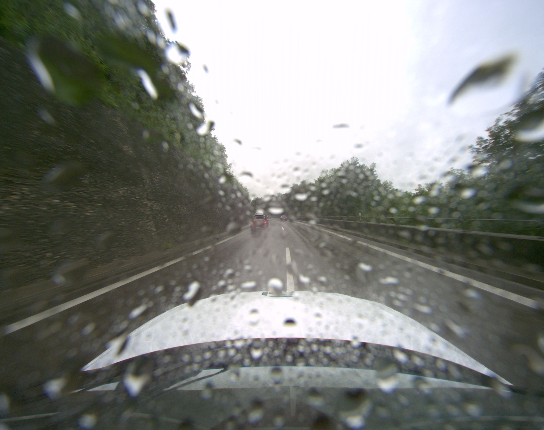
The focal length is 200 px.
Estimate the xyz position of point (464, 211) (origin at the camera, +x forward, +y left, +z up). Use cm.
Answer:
(1488, -1380, 19)

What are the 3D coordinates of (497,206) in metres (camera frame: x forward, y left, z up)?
(10.26, -11.18, 0.37)

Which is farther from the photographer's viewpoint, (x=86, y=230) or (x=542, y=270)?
(x=86, y=230)

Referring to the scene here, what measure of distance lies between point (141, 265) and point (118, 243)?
1199 millimetres

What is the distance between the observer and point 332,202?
38544mm

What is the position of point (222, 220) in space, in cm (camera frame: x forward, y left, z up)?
(1905, 499, -62)

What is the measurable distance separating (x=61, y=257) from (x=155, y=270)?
2093 mm

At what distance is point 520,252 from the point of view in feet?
15.9

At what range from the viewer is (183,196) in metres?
12.5

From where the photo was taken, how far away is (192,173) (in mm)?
15450

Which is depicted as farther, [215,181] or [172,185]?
[215,181]

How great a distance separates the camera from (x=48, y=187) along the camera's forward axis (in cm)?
524

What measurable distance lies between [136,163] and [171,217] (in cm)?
288

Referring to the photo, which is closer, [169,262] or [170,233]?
[169,262]

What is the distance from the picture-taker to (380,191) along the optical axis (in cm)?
3301

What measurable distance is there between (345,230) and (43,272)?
52.2ft

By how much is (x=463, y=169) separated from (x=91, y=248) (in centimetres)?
2139

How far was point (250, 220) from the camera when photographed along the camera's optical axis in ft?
62.3

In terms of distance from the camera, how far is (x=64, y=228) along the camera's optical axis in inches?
209

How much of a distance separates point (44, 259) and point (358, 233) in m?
14.0

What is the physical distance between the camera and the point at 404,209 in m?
21.4

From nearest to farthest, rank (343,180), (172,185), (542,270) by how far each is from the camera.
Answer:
(542,270)
(172,185)
(343,180)

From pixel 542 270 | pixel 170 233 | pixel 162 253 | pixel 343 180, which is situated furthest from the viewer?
pixel 343 180
